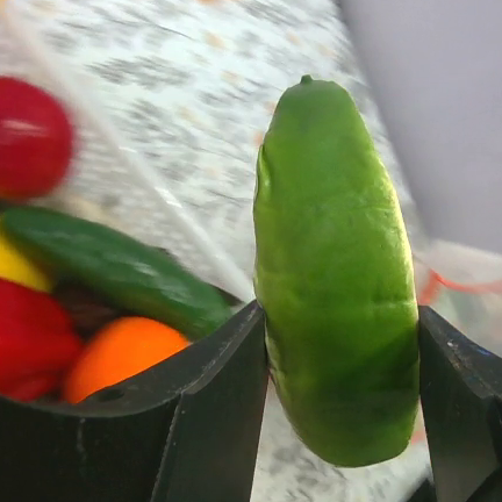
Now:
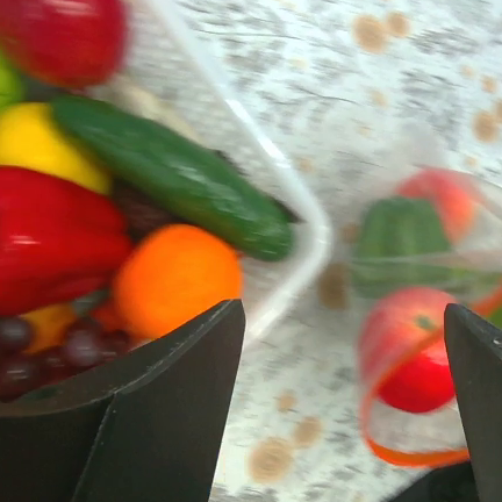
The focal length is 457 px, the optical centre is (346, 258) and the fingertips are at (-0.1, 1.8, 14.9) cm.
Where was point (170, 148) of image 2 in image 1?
[119, 247]
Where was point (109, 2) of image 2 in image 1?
[61, 125]
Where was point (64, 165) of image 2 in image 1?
[14, 270]
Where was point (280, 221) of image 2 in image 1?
[223, 305]
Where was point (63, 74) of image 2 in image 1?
[19, 188]
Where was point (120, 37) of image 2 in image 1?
[68, 153]
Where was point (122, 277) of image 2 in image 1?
[81, 371]
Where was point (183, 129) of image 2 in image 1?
[125, 231]
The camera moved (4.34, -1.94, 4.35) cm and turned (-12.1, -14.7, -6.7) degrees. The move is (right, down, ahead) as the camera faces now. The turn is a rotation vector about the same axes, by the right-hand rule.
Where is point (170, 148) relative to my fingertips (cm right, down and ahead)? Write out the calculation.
Same point in image 1: (119, 247)
Lens distortion: small
With the camera's turn undone = (119, 247) rotated by (12.1, 14.7, 6.7) degrees = (255, 135)
Disparity in x = 255 − 170 = 85 px
Pixels from centre = 255 − 346 = -91 px
Depth = (focal length × move right − pixels from centre × move ahead) / disparity = (457 × 4.34 − (-91) × 4.35) / 85 = (1983.38 − (-395.85)) / 85 = 2379.23 / 85 = 28.0 cm
Right of the camera = (x − centre x) × depth / focal length = (170 − 346) × 28.0 / 457 = -10.8 cm
Down from the camera = (y − centre y) × depth / focal length = (148 − 258) × 28.0 / 457 = -6.7 cm
Offset = (right, down, depth) − fingertips = (-10.8, -6.7, 28.0) − (-0.1, 1.8, 14.9) = (-10.7, -8.5, 13.1) cm
Is that point where the fingertips would close? no
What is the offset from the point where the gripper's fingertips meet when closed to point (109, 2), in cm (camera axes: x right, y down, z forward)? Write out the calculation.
Same point in image 1: (61, 125)
Lens distortion: small
With the camera's turn undone = (61, 125) rotated by (12.1, 14.7, 6.7) degrees = (208, 8)
Disparity in x = 208 − 109 = 99 px
Pixels from centre = 208 − 346 = -138 px
Depth = (focal length × move right − pixels from centre × move ahead) / disparity = (457 × 4.34 − (-138) × 4.35) / 99 = (1983.38 − (-600.3)) / 99 = 2583.68 / 99 = 26.1 cm
Right of the camera ≈ -13.7 cm
Down from the camera ≈ -14.8 cm
Offset = (right, down, depth) − fingertips = (-13.7, -14.8, 26.1) − (-0.1, 1.8, 14.9) = (-13.6, -16.6, 11.2) cm
Is that point where the fingertips would close? no
